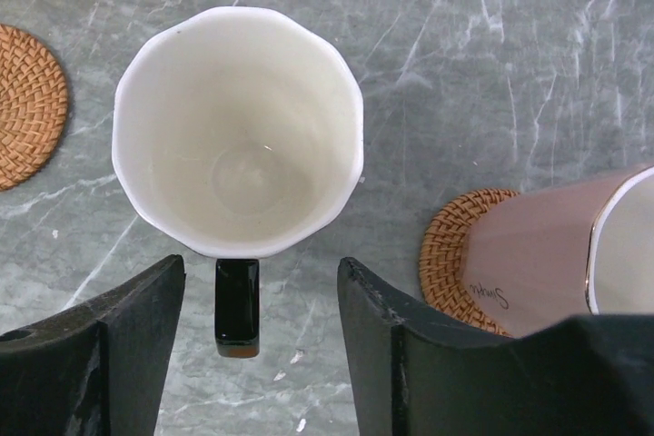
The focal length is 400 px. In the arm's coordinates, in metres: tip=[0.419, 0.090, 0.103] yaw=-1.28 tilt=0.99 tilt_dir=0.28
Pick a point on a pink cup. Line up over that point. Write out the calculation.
Pink cup: pixel (555, 249)
Spot straight below the gripper: (260, 265)
Offset right in the picture ≈ 0.107 m
Offset up in the picture ≈ 0.006 m
Picture right, in the arm's axes = (cos(yaw), sin(yaw)) = (cos(-1.28), sin(-1.28)) = (0.287, -0.958)
Picture up, in the arm's axes = (-sin(yaw), cos(yaw)) = (0.958, 0.287)
Move = offset right × picture right + offset up × picture up = 0.107 × (0.287, -0.958) + 0.006 × (0.958, 0.287) = (0.036, -0.101) m
Goal = tip + move = (0.419, 0.090) + (0.036, -0.101) = (0.455, -0.011) m
Length of the move = √(0.036² + (-0.101)²) = 0.107 m
Already lined up (within 0.02 m)? 0.107 ≥ 0.02, so no
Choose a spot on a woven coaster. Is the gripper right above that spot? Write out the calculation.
Woven coaster: pixel (442, 262)
Spot straight below the gripper: (260, 265)
Offset right in the picture ≈ 0.108 m
Offset up in the picture ≈ 0.002 m
Picture right, in the arm's axes = (cos(yaw), sin(yaw)) = (cos(-1.28), sin(-1.28)) = (0.287, -0.958)
Picture up, in the arm's axes = (-sin(yaw), cos(yaw)) = (0.958, 0.287)
Move = offset right × picture right + offset up × picture up = 0.108 × (0.287, -0.958) + 0.002 × (0.958, 0.287) = (0.033, -0.103) m
Goal = tip + move = (0.419, 0.090) + (0.033, -0.103) = (0.452, -0.013) m
Length of the move = √(0.033² + (-0.103)²) = 0.108 m
Lined up (within 0.02 m)? 0.108 ≥ 0.02, so no
